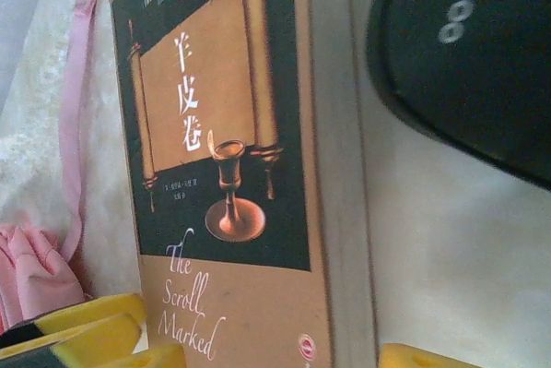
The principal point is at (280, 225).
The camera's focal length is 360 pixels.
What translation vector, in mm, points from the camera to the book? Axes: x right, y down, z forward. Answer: -15, -50, 131
